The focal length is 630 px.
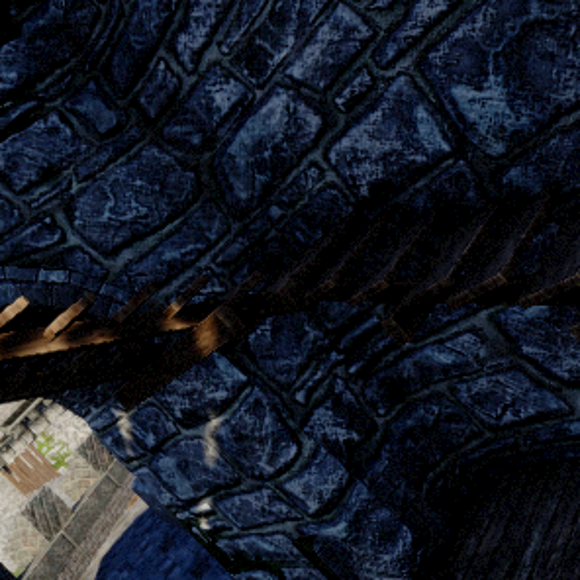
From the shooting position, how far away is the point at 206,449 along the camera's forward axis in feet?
16.8

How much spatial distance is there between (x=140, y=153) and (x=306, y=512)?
328 centimetres

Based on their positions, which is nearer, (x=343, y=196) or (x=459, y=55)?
(x=459, y=55)

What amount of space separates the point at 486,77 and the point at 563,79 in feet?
1.30

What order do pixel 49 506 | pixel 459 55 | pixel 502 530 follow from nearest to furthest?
1. pixel 459 55
2. pixel 502 530
3. pixel 49 506

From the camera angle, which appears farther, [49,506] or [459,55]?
[49,506]

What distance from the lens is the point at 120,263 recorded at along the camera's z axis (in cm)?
489

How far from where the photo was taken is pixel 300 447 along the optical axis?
4.85 metres

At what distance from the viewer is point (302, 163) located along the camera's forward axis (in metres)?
5.10

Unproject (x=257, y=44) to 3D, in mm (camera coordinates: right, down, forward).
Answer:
(-278, -1692, 4731)

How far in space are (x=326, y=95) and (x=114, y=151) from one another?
71.2 inches

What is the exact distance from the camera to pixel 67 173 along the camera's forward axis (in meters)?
4.95

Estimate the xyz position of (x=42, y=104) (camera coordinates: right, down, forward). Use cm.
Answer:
(-204, -150, 508)

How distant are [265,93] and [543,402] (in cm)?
318

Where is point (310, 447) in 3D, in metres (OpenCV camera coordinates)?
(0.14, 1.25, 4.90)

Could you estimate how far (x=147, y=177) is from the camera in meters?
5.39

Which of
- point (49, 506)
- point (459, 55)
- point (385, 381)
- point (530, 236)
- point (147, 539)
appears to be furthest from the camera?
point (49, 506)

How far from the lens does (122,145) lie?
537cm

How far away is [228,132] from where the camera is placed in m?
5.28

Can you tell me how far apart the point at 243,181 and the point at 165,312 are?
202cm

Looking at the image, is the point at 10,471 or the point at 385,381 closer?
the point at 385,381

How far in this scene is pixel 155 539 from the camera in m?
11.7

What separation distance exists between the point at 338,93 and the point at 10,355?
112 inches
